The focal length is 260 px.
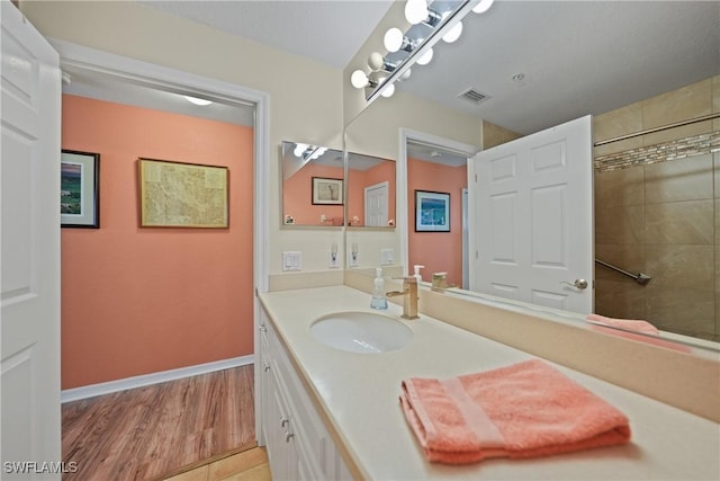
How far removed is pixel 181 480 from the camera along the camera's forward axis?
1.25 metres

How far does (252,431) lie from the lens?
158cm

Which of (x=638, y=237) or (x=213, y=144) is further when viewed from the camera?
(x=213, y=144)

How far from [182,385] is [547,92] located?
282 cm

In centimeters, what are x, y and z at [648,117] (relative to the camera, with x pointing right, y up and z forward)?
(59, 25, 53)

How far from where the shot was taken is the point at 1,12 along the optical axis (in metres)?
0.83

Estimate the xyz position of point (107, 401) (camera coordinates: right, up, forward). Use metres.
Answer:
(-1.79, -1.14, 1.85)

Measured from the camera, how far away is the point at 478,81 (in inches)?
35.1

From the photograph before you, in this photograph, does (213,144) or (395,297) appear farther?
(213,144)

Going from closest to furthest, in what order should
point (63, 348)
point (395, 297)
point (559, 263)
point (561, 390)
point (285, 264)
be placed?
point (561, 390) < point (559, 263) < point (395, 297) < point (285, 264) < point (63, 348)

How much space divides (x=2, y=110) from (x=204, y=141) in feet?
4.94

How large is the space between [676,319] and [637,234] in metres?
0.17

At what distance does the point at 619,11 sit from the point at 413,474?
1012 mm

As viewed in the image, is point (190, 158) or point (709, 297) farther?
point (190, 158)

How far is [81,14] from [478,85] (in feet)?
5.64

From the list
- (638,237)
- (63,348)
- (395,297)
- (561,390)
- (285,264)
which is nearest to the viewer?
(561,390)

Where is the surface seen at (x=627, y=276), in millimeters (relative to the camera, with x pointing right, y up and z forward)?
(581, -78, 568)

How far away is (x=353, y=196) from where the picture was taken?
167 cm

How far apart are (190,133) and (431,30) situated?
83.2 inches

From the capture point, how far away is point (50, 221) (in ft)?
3.55

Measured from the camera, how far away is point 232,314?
7.94 feet

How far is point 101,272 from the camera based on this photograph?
1.96 metres

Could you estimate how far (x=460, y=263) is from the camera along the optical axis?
0.97 metres
